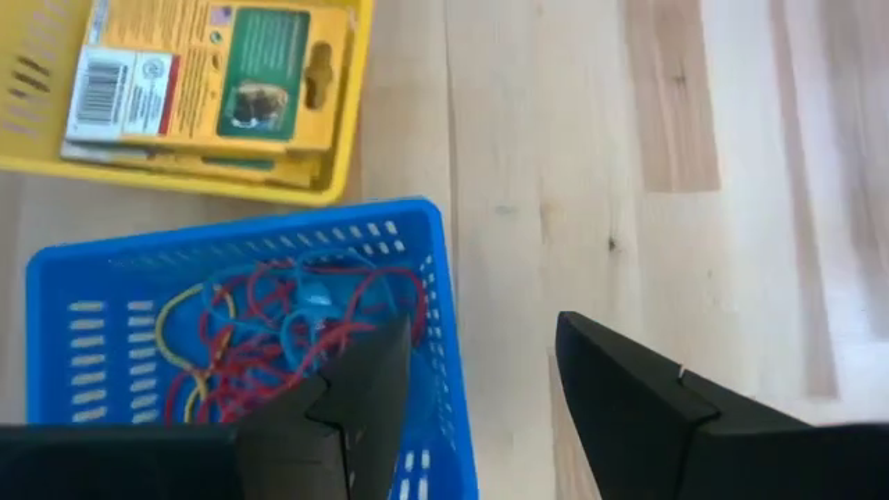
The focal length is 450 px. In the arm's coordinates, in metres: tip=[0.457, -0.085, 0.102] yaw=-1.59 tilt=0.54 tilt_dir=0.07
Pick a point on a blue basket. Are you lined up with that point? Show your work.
Blue basket: at (103, 284)
Going straight down, the gripper lands at: (482, 336)
Error right in the image ≈ -0.155 m
Error up in the image ≈ 0.021 m
Image right, in the arm's axes = (cos(yaw), sin(yaw)) = (cos(-1.59), sin(-1.59)) = (-0.019, -1.000)
Image up, in the arm's axes = (-sin(yaw), cos(yaw)) = (1.000, -0.019)
Move = error right × image right + error up × image up = -0.155 × (-0.019, -1.000) + 0.021 × (1.000, -0.019) = (0.024, 0.155) m
Target = tip + move = (0.457, -0.085) + (0.024, 0.155) = (0.481, 0.070) m
Distance to move = √(0.024² + 0.155²) = 0.157 m
Lined up (within 0.02 m)? 0.157 ≥ 0.02, so no
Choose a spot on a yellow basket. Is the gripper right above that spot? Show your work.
Yellow basket: at (45, 25)
Going straight down, the gripper lands at: (482, 336)
Error right in the image ≈ -0.188 m
Error up in the image ≈ 0.132 m
Image right, in the arm's axes = (cos(yaw), sin(yaw)) = (cos(-1.59), sin(-1.59)) = (-0.019, -1.000)
Image up, in the arm's axes = (-sin(yaw), cos(yaw)) = (1.000, -0.019)
Move = error right × image right + error up × image up = -0.188 × (-0.019, -1.000) + 0.132 × (1.000, -0.019) = (0.136, 0.185) m
Target = tip + move = (0.457, -0.085) + (0.136, 0.185) = (0.593, 0.100) m
Distance to move = √(0.136² + 0.185²) = 0.230 m
Lined up (within 0.02 m)? 0.230 ≥ 0.02, so no
